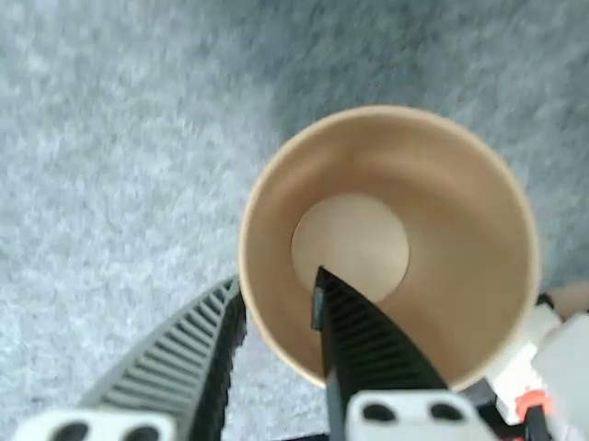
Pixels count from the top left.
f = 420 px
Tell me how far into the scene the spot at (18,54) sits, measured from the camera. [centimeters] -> About 13.6cm.
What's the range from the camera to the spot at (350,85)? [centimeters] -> About 15.8cm.
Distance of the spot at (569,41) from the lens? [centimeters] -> About 15.3cm.
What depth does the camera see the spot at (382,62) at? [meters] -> About 0.156m.
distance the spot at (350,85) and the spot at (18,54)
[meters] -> About 0.113m.
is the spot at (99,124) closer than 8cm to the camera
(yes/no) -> No.
